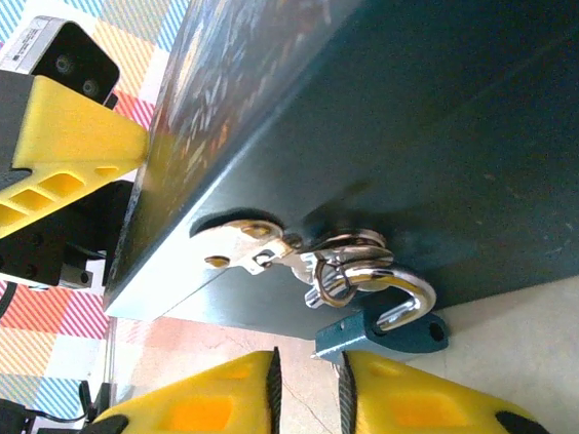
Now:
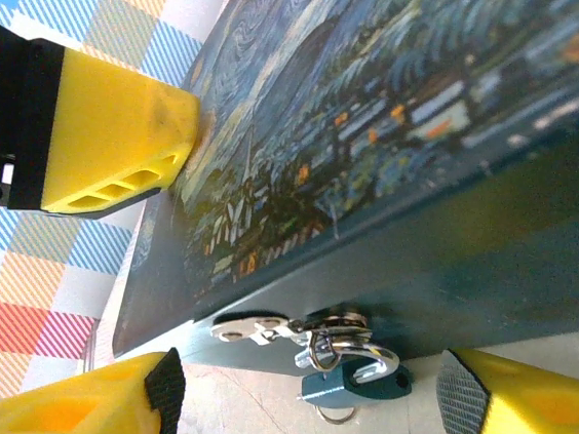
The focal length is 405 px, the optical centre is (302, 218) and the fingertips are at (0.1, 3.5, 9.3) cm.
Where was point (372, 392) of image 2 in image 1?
[400, 343]
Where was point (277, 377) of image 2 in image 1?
[292, 341]
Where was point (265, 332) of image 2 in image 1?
[258, 257]
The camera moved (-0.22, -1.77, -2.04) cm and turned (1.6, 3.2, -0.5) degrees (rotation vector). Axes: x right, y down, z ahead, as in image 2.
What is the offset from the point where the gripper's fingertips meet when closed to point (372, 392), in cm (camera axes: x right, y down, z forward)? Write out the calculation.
Match in image 1: (400, 343)
Lens distortion: small
Without the rotation = (400, 343) rotated by (-1.6, -3.2, 0.5) degrees = (376, 355)
Parallax in y = 355 - 392 = -37 px
Pixels from centre = 355 - 218 = 137 px
Depth = (focal length * move down - pixels from centre * move ahead) / parallax = (405 * (-1.77) - 137 * (-2.04)) / (-37) = (-716.85 - (-279.48)) / (-37) = -437.37 / (-37) = 11.8 cm
Right of the camera = (x - centre x) * depth / focal length = (372 - 302) * 11.8 / 405 = 2.0 cm
Down from the camera = (y - centre y) * depth / focal length = (392 - 218) * 11.8 / 405 = 5.1 cm
Offset = (right, down, depth) - fingertips = (2.0, 5.1, 11.8) - (0.1, 3.5, 9.3) = (1.9, 1.6, 2.5) cm
Between the fingers? no
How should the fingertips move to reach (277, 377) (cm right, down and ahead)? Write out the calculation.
Match in image 1: (292, 341)
Lens distortion: small
Without the rotation = (292, 341) rotated by (-1.6, -3.2, 0.5) degrees = (268, 354)
Parallax in y = 354 - 377 = -23 px
Pixels from centre = 354 - 218 = 136 px
Depth = (focal length * move down - pixels from centre * move ahead) / parallax = (405 * (-1.77) - 136 * (-2.04)) / (-23) = (-716.85 - (-277.44)) / (-23) = -439.41 / (-23) = 19.1 cm
Right of the camera = (x - centre x) * depth / focal length = (277 - 302) * 19.1 / 405 = -1.2 cm
Down from the camera = (y - centre y) * depth / focal length = (377 - 218) * 19.1 / 405 = 7.5 cm
Offset = (right, down, depth) - fingertips = (-1.2, 7.5, 19.1) - (0.1, 3.5, 9.3) = (-1.3, 4.0, 9.8) cm
Between the fingers? no
